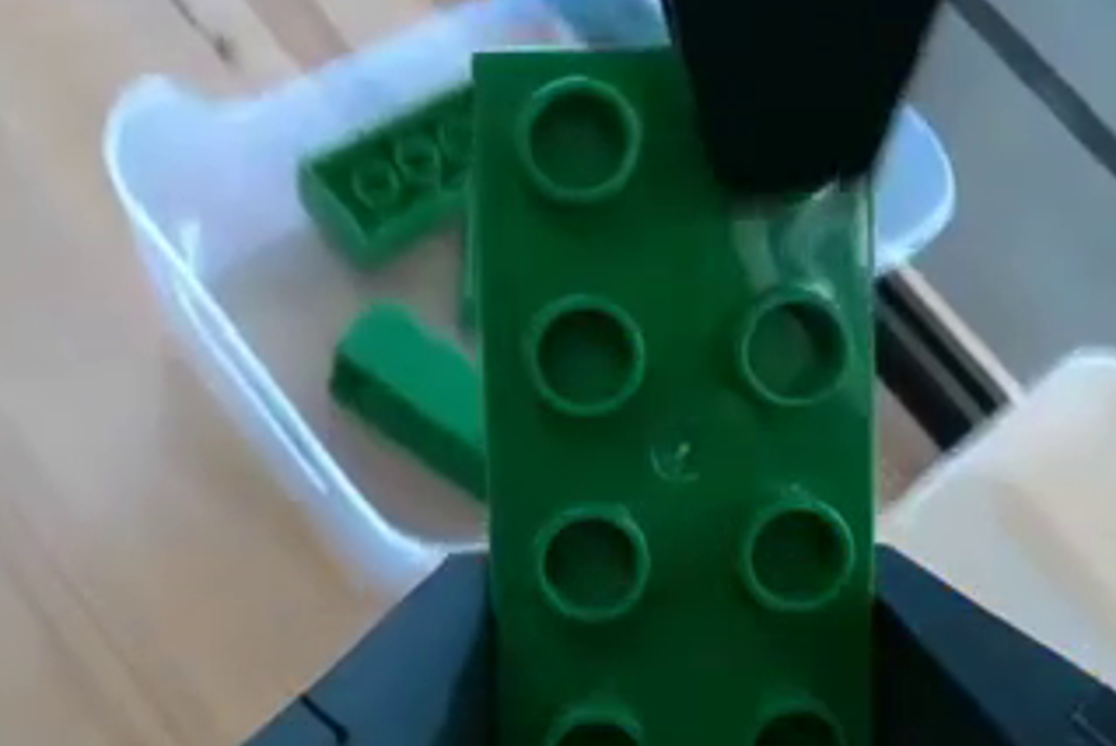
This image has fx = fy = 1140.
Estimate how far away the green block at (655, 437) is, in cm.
8.7
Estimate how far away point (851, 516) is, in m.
0.088
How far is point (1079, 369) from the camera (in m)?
0.306
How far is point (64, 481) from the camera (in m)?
0.302
